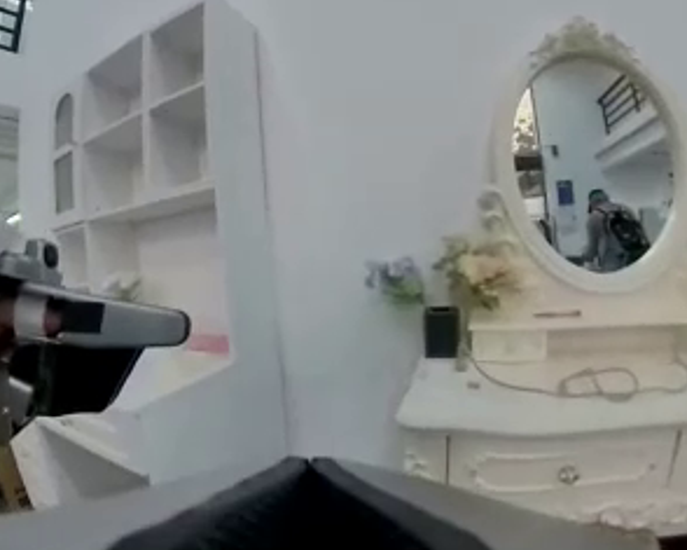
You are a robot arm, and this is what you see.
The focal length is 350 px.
How much greater is the camera distance to the spot at <82, 279> than to the spot at <370, 382>? I need it in cm.
23
Given the table @ <622, 424> and the spot at <412, 359>, return the one farther from the camera.
spot at <412, 359>
What distance separates the spot at <438, 445> from the camera? I need it in cm.
60
So which is further, the spot at <304, 26> or the spot at <613, 438>?
spot at <304, 26>
